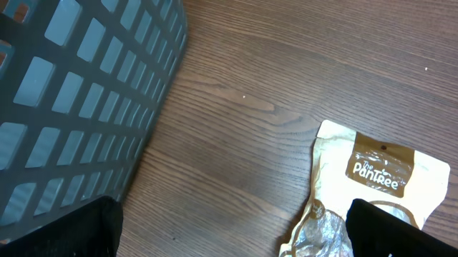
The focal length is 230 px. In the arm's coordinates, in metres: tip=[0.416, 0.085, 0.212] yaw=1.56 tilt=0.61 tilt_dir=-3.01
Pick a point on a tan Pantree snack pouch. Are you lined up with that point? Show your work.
Tan Pantree snack pouch: at (369, 170)
Where the gripper would land if it went straight down: (244, 178)
Gap right in the image ≈ 0.150 m
Gap up in the image ≈ 0.013 m
Image right, in the arm's axes = (cos(yaw), sin(yaw)) = (cos(1.56), sin(1.56)) = (0.011, 1.000)
Image up, in the arm's axes = (-sin(yaw), cos(yaw)) = (-1.000, 0.011)
Move = gap right × image right + gap up × image up = 0.150 × (0.011, 1.000) + 0.013 × (-1.000, 0.011) = (-0.011, 0.150) m
New position = tip + move = (0.416, 0.085) + (-0.011, 0.150) = (0.405, 0.235) m
Length of the move = √((-0.011)² + 0.150²) = 0.150 m
Lined up (within 0.02 m)? 0.150 ≥ 0.02, so no
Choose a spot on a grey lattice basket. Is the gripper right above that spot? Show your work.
Grey lattice basket: at (91, 51)
Where the gripper would land if it went straight down: (244, 178)
Gap right in the image ≈ -0.093 m
Gap up in the image ≈ 0.091 m
Image right, in the arm's axes = (cos(yaw), sin(yaw)) = (cos(1.56), sin(1.56)) = (0.011, 1.000)
Image up, in the arm's axes = (-sin(yaw), cos(yaw)) = (-1.000, 0.011)
Move = gap right × image right + gap up × image up = -0.093 × (0.011, 1.000) + 0.091 × (-1.000, 0.011) = (-0.092, -0.092) m
New position = tip + move = (0.416, 0.085) + (-0.092, -0.092) = (0.324, -0.007) m
Length of the move = √((-0.092)² + (-0.092)²) = 0.130 m
Lined up (within 0.02 m)? 0.130 ≥ 0.02, so no
